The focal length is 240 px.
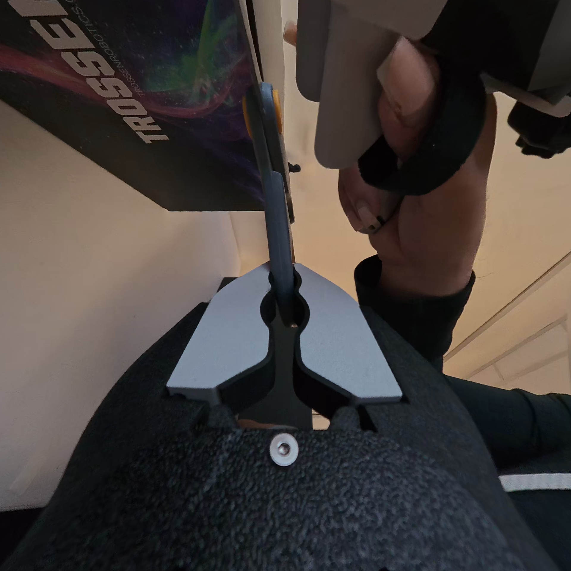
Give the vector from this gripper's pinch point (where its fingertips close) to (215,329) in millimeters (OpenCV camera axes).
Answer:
(-23, 26, -61)

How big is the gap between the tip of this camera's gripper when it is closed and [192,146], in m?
0.192

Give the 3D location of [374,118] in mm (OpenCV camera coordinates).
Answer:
(33, -61, 88)

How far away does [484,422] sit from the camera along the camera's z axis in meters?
0.289

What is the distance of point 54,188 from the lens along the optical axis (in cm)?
23.6

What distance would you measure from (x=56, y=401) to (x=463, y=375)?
2.568 metres

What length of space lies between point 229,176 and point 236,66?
0.501 ft

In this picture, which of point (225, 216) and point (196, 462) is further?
point (225, 216)

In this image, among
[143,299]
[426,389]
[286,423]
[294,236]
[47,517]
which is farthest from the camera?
[294,236]

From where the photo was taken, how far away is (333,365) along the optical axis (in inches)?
2.80

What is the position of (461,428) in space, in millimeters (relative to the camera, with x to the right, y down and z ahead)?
(41, 33, 55)

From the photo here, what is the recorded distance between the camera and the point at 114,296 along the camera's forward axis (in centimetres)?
31.3

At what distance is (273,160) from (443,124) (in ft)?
0.229

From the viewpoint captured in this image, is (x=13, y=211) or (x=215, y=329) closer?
(x=215, y=329)

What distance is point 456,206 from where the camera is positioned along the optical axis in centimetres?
11.9

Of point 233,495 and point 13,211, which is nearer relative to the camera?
point 233,495

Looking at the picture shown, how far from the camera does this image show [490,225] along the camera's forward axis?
0.870 meters

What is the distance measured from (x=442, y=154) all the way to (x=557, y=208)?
1.159 meters

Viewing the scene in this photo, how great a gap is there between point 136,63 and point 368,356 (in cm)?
22.6

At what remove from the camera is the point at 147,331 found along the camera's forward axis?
381mm

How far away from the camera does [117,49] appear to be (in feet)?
0.490

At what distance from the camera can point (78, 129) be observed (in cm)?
22.4

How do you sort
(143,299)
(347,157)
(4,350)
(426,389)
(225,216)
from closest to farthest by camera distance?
(426,389), (347,157), (4,350), (143,299), (225,216)

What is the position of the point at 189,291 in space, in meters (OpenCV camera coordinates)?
(-0.212, 0.013, 0.529)

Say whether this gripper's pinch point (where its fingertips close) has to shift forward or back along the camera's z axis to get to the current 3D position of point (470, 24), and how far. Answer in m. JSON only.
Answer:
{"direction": "back", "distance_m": 0.081}

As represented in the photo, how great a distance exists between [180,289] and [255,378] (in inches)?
18.37

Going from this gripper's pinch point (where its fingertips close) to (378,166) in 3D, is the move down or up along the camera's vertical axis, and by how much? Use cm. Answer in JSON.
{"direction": "up", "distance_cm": 4.0}
